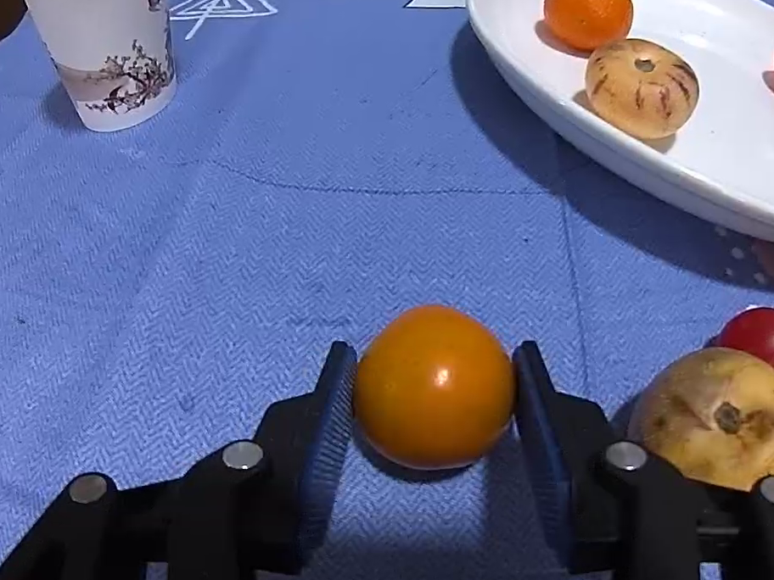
Input: depth from camera for the paper cup
Use cm. Just the number.
Output: 16.8
Input: Edge to edge, how wide is the orange round fruit (cm)? Just the number.
Output: 3.5
Input: Checking: how far is the orange round fruit from my camera right now (cm)? Just the number.
Output: 10.1
